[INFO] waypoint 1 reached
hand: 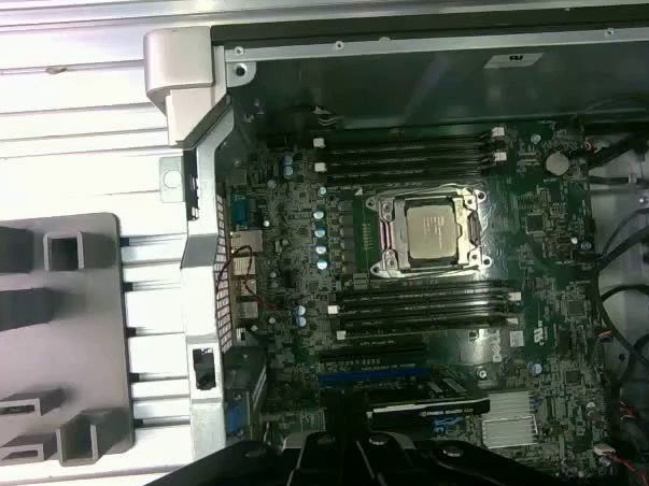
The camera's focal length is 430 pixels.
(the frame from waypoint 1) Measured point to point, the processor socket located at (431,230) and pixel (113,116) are 30 cm apart.
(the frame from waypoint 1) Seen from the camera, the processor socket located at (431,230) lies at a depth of 35 cm.
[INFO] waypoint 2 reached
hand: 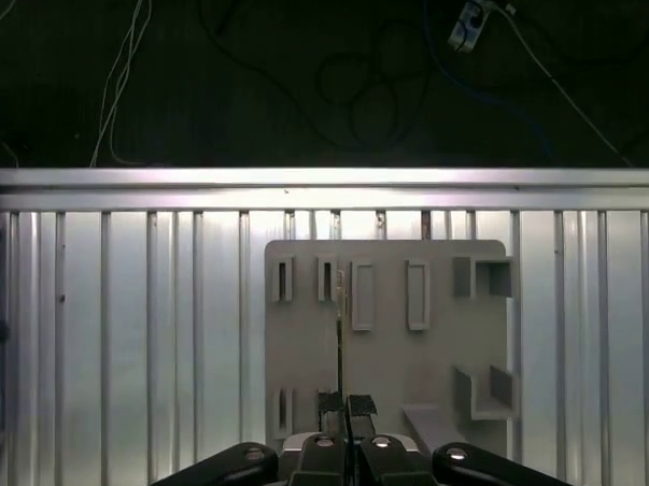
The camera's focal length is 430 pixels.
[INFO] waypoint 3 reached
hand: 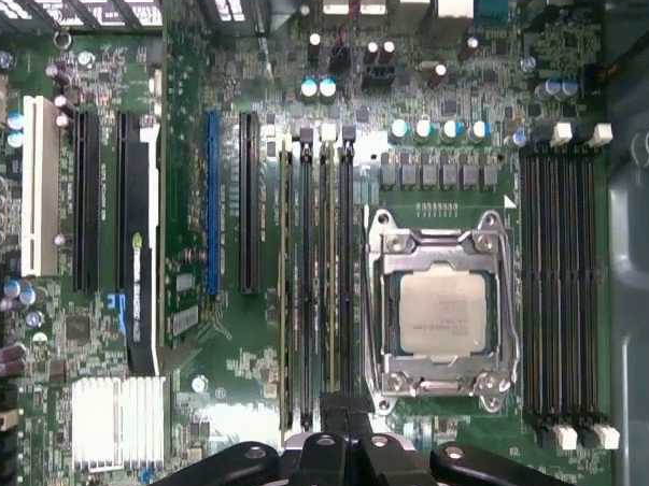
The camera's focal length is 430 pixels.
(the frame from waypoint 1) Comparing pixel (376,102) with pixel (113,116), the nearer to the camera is pixel (376,102).
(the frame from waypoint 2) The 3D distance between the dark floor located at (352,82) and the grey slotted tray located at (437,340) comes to 101 cm.
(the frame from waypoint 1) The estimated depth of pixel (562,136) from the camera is 37 cm.
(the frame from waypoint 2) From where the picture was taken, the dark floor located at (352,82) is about 121 cm away.
